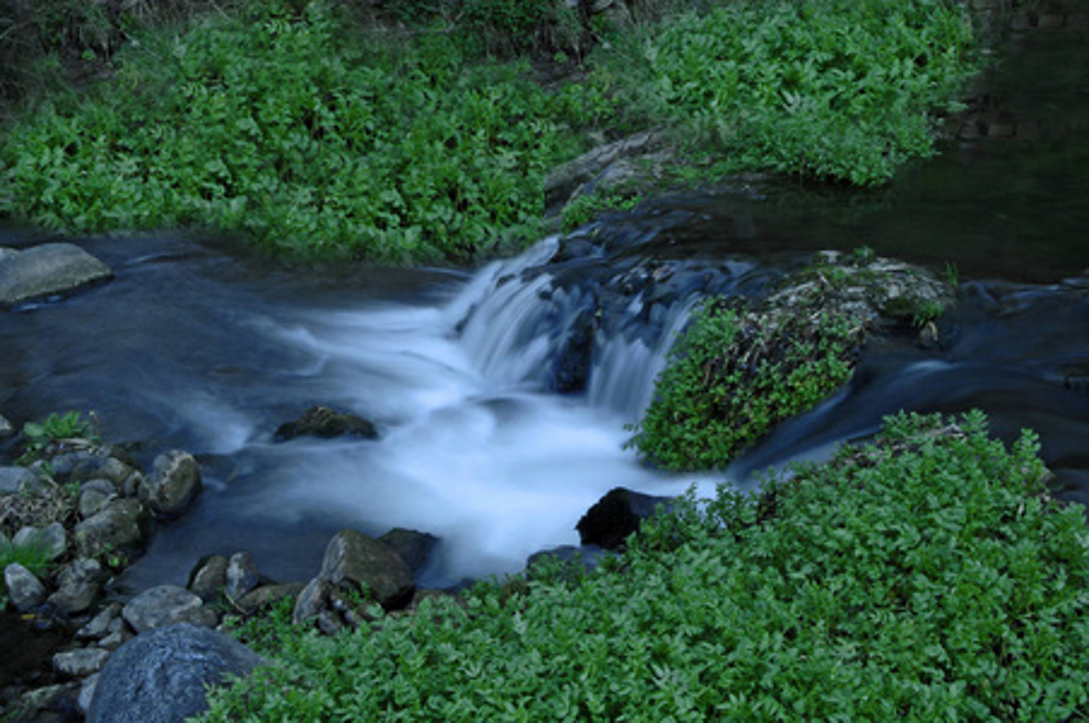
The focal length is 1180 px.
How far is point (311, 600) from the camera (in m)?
6.410
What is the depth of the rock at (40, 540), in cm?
729.3
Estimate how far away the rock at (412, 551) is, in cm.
741.2
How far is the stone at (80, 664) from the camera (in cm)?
638.3
